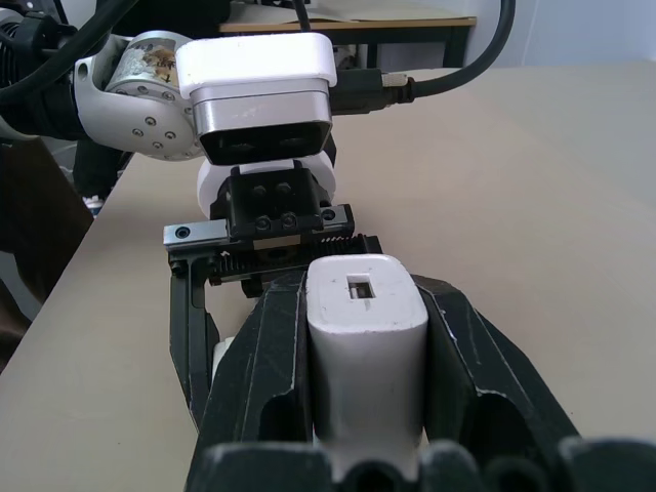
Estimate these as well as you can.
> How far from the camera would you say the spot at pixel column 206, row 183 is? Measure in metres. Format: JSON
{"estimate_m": 0.187}
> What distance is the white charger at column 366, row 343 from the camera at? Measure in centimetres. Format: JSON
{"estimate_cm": 6.8}
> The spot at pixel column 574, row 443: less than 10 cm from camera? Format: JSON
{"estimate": true}
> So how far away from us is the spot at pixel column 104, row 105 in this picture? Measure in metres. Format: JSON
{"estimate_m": 0.211}
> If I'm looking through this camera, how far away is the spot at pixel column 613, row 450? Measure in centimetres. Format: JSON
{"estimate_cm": 4.4}
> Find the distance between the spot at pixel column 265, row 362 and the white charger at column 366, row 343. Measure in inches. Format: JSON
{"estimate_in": 0.7}
